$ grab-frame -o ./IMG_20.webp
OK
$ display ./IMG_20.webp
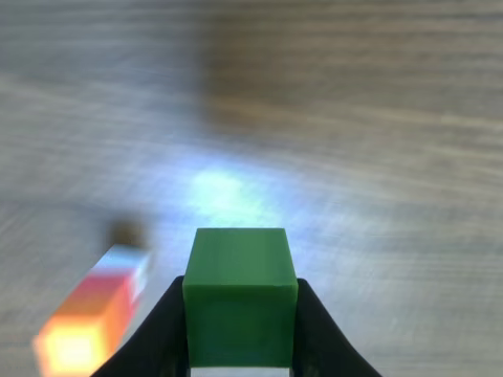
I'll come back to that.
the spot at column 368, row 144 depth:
202 mm
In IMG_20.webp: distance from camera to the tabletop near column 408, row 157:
205 mm
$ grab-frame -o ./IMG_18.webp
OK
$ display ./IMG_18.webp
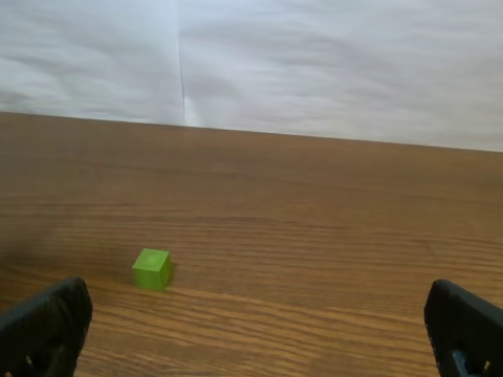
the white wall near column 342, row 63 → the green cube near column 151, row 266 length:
444 mm
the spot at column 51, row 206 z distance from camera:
432 mm
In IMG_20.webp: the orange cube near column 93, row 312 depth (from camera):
162 mm
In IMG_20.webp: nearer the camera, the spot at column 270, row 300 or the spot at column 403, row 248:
the spot at column 270, row 300
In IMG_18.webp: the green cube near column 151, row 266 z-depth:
306 mm
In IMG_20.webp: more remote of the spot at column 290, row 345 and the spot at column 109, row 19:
the spot at column 109, row 19
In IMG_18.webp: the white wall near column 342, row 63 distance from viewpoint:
561 mm
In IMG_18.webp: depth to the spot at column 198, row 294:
313 mm
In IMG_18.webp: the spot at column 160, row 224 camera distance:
405 mm
